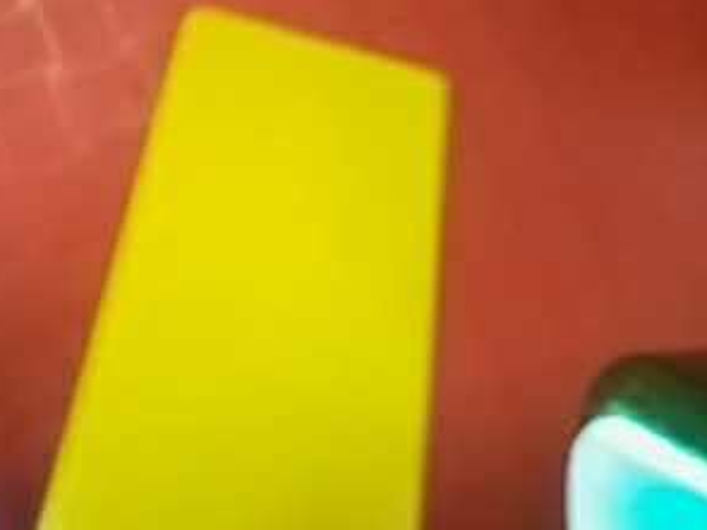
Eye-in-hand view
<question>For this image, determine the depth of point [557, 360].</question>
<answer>roughly 9.0 cm</answer>
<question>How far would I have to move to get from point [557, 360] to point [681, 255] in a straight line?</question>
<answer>roughly 1.9 cm</answer>
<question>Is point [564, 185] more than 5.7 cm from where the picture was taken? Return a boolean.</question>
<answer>true</answer>
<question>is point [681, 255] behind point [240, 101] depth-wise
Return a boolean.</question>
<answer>true</answer>
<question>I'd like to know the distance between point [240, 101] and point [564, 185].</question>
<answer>roughly 3.8 cm</answer>
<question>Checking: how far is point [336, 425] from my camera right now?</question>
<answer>roughly 6.7 cm</answer>
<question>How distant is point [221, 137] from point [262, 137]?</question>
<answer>roughly 0.4 cm</answer>
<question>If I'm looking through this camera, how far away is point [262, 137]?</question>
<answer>roughly 7.2 cm</answer>
